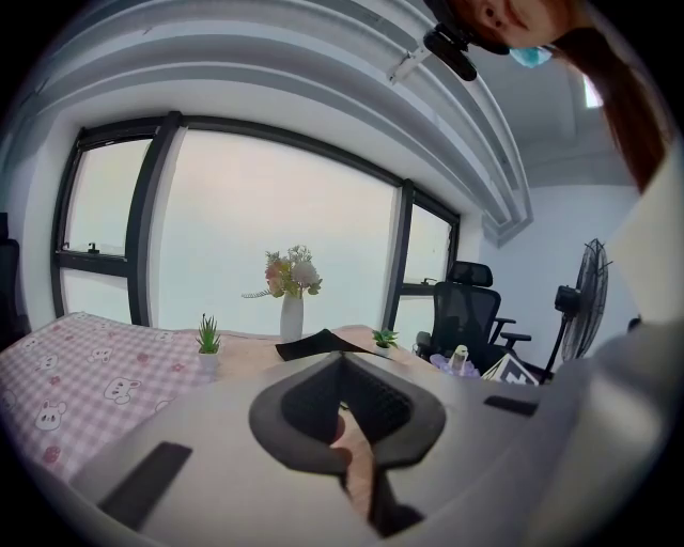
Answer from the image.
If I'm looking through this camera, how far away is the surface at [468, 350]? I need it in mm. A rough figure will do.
954
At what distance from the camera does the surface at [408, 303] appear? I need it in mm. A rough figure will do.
1408
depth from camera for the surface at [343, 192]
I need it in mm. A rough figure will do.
1033
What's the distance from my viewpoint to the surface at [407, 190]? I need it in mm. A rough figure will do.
1160
